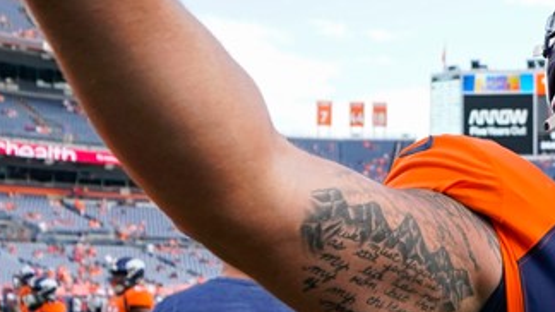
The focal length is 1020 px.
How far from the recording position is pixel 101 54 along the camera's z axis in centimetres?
112

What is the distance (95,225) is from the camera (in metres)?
51.4

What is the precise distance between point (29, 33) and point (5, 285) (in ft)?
53.5

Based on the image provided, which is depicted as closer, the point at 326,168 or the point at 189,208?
the point at 189,208

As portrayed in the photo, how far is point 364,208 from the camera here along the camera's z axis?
58.4 inches

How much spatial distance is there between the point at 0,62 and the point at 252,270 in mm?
54980

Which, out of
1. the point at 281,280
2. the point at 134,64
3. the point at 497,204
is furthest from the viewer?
the point at 497,204

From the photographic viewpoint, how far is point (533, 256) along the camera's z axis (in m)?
1.72

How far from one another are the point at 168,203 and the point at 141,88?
0.49 feet

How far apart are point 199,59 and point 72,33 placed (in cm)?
15

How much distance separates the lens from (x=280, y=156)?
51.7 inches

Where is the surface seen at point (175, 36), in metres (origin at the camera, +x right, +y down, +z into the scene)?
(-0.11, -0.13, 1.16)

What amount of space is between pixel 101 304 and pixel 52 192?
1228 centimetres

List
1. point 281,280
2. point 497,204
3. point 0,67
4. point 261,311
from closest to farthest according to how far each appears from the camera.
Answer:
point 281,280 < point 497,204 < point 261,311 < point 0,67

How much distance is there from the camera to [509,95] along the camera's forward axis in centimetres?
4513

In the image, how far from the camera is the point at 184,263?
49862 mm

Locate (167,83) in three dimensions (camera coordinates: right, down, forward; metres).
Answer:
(-0.12, -0.08, 1.15)

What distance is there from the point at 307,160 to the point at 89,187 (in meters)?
54.6

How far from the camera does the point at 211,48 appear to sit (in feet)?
3.97

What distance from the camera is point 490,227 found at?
1.73 meters

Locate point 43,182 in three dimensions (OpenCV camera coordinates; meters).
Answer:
(-12.01, 1.34, 54.23)

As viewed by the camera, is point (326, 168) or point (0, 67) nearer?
point (326, 168)

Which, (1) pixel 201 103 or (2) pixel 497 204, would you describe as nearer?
(1) pixel 201 103
